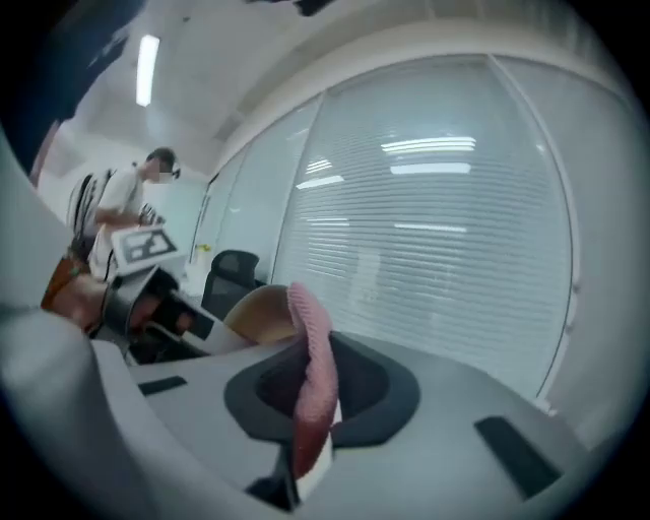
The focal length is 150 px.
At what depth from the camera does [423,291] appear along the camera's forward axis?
1.179 ft

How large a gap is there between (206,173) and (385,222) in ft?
12.643

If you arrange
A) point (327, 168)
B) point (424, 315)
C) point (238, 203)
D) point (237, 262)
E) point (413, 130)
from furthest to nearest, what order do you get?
point (238, 203)
point (237, 262)
point (327, 168)
point (413, 130)
point (424, 315)

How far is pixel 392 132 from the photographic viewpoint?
0.457 metres

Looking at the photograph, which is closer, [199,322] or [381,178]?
[199,322]

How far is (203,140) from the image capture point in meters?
2.317

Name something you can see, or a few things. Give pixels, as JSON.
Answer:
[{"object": "cloth", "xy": [310, 340]}]

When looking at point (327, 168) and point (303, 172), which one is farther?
point (303, 172)

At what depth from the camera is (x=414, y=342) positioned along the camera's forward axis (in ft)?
1.144

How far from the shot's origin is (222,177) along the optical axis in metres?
1.838

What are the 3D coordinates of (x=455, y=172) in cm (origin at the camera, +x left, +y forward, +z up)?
(-37.4, 33.0, 24.8)

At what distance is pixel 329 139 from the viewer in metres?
0.641

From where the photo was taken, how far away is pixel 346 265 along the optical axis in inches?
19.76

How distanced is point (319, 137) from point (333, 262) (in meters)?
0.673

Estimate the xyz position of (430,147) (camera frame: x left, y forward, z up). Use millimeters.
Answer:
(-337, 376, 357)

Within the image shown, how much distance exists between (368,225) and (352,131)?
47.3cm

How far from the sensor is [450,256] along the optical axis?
1.081 feet

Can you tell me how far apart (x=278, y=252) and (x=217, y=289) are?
1.344 ft
